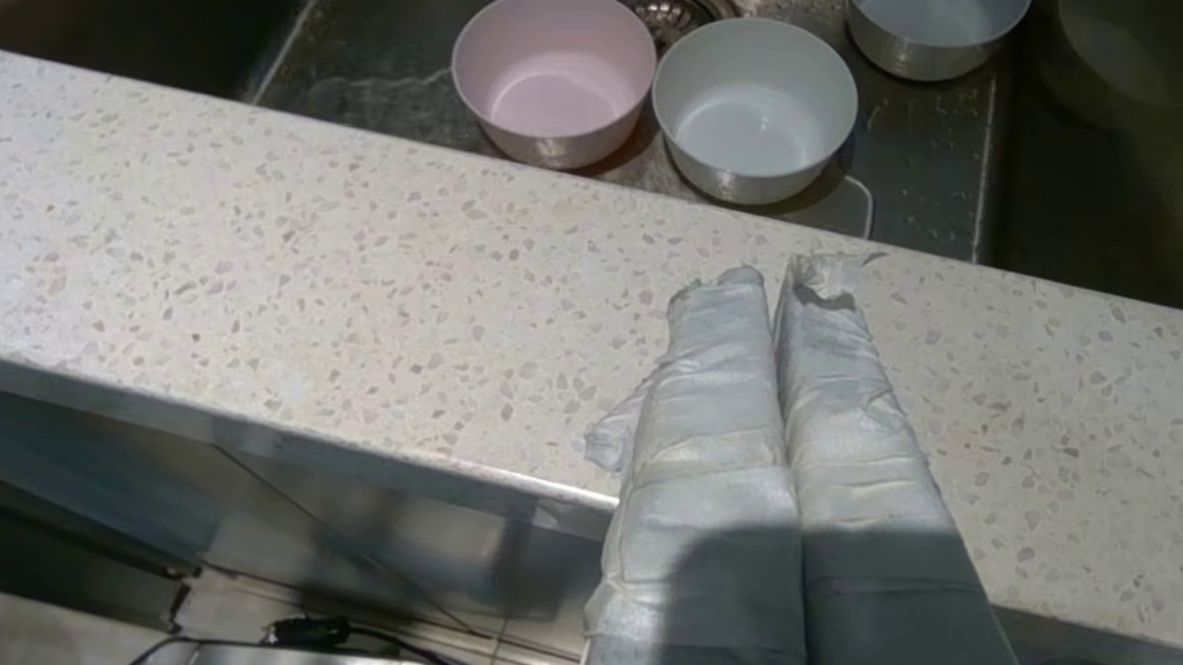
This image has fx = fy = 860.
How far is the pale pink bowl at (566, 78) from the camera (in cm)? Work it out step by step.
Real size ≈ 12.3 cm
Edges: (453, 50), (644, 98)
Size in the image = sqrt((644 - 453)^2 + (98 - 50)^2) = 197 px
Distance = focal length * real size / size in the image = 860 * 12.3 / 197 = 53.7 cm
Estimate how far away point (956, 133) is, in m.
0.562
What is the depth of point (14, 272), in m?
0.253
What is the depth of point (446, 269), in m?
0.256
